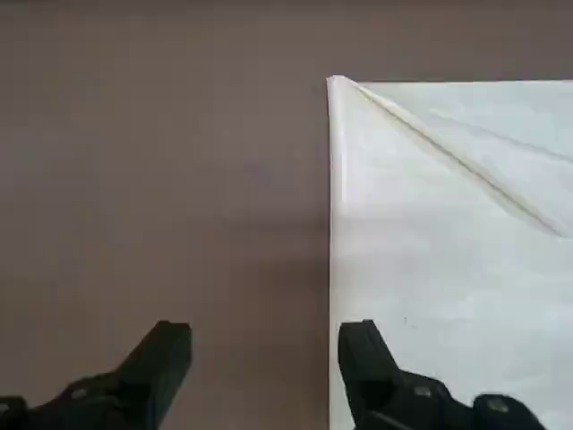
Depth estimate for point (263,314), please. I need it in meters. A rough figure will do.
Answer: 0.59 m.
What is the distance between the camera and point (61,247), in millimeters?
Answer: 589 mm.
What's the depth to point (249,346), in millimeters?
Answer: 604 mm.
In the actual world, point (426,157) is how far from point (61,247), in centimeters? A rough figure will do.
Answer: 63 cm.
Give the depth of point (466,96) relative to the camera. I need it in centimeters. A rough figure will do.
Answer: 53 cm.
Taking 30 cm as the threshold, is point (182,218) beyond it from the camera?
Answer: Yes.
